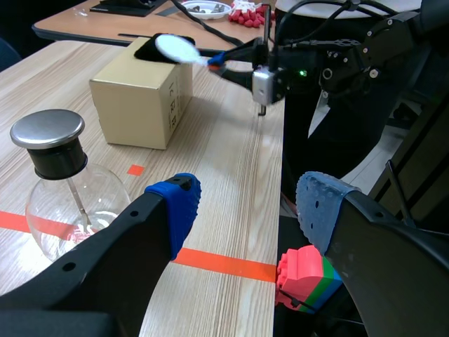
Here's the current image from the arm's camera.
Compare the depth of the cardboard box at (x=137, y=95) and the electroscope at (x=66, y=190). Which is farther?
the cardboard box
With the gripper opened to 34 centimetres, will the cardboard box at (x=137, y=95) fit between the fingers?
yep
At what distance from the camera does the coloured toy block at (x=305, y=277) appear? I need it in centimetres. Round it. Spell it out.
twenty-five centimetres
